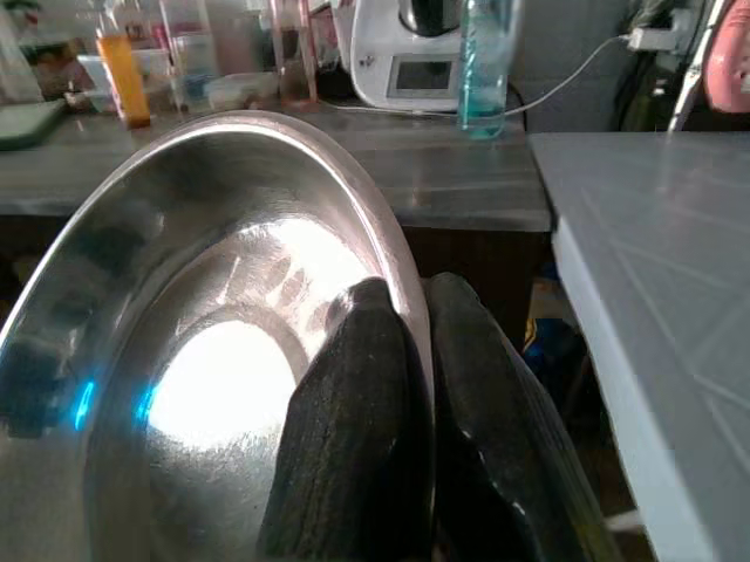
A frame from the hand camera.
From the camera, how far is the orange bottle in cm? Just the number.
Answer:
82.5
Determine whether the orange bottle is narrower than 3cm.
Answer:
no
